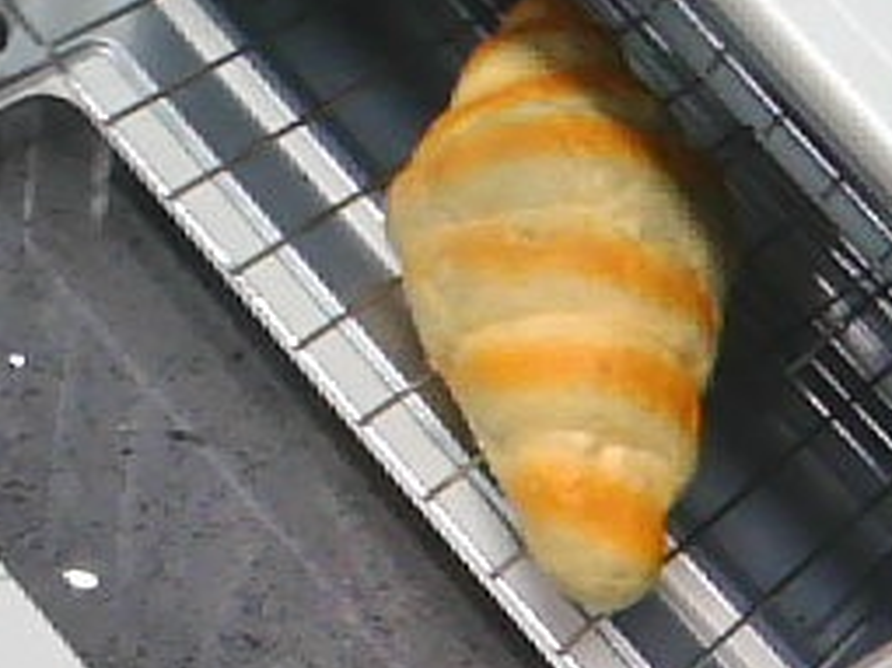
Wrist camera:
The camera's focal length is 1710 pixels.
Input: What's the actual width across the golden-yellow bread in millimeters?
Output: About 71 mm.
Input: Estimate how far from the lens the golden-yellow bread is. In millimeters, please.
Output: About 379 mm.
